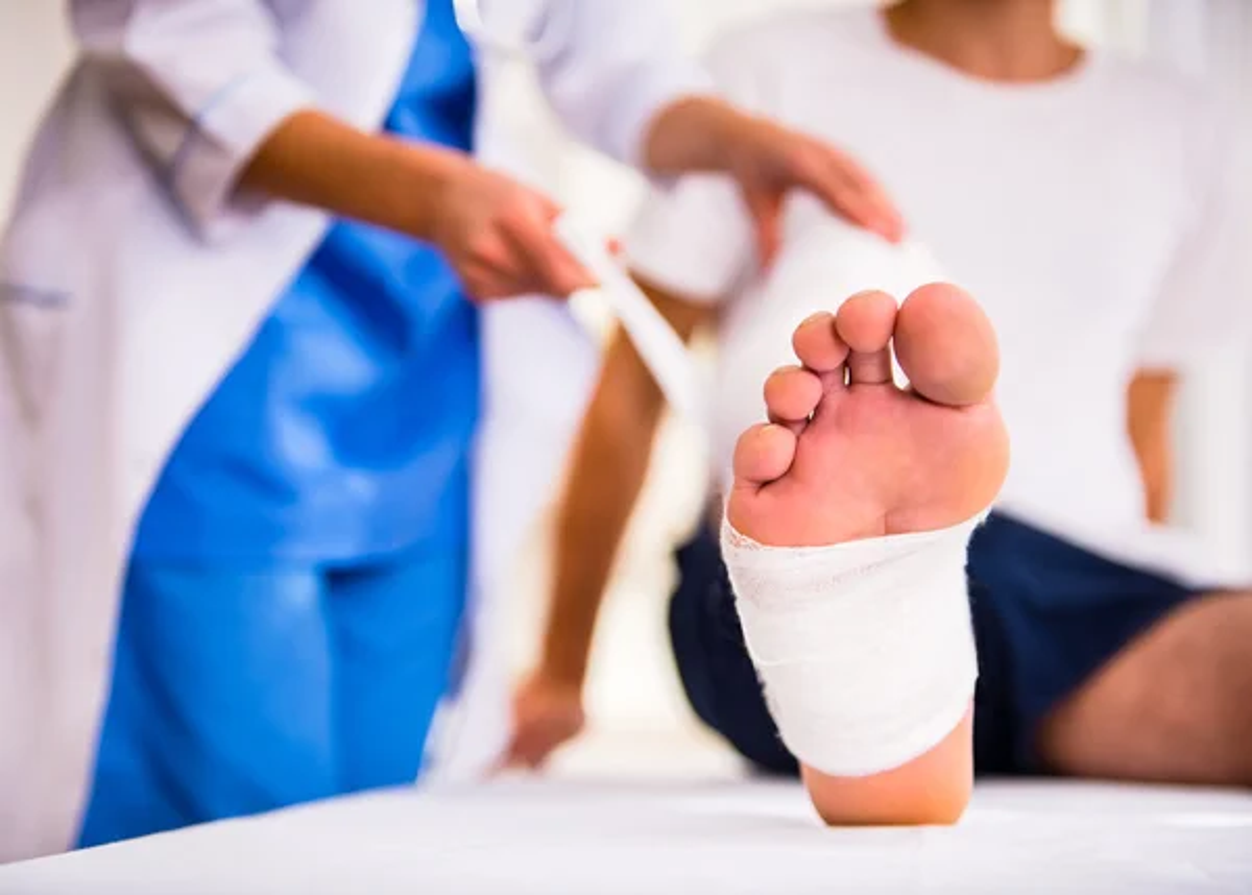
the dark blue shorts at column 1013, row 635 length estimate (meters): 0.466
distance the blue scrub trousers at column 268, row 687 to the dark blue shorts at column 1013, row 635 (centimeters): 64.7
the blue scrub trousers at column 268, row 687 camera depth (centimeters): 173.6
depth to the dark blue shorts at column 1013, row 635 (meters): 1.749
